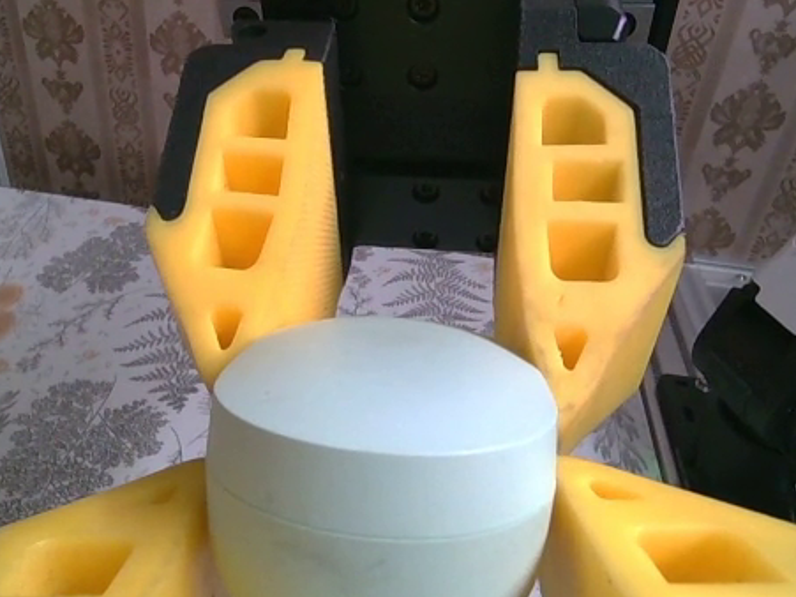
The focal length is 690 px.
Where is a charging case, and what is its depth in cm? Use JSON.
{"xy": [383, 458], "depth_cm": 6.0}
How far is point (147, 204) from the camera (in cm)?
81.7
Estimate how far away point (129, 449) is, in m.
0.467
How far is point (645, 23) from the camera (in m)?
0.140
